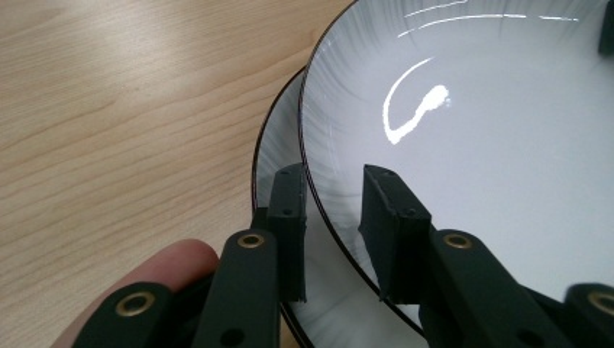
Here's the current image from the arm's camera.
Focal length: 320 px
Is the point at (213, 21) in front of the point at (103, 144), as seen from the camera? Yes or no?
No.
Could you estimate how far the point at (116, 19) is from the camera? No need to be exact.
It's 20cm away.
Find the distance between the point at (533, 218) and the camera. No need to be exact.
It's about 14cm away.
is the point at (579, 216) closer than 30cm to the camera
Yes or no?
Yes.
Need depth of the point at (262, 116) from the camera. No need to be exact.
I'd estimate 17cm.
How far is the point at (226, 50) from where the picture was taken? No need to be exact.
Roughly 20cm from the viewpoint.
